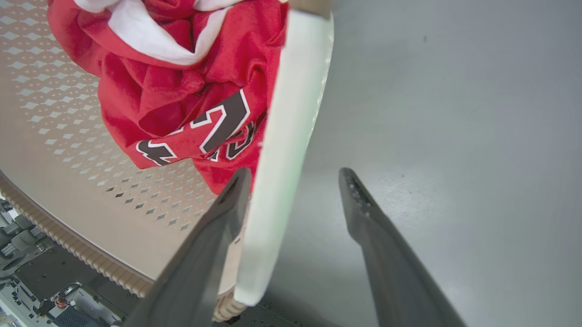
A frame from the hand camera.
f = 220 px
The spot at [248, 31] is how far from the camera (centimeters)? Answer: ~18.8 centimeters
Looking at this photo, what's the depth of the spot at [463, 191] (centimeters)? Answer: ~21.6 centimeters
How far from the camera would you say the spot at [459, 212] is (centimeters)? Answer: ~22.4 centimeters
What's the range from the camera to the spot at [387, 190] (centimeters)? Answer: ~24.2 centimeters
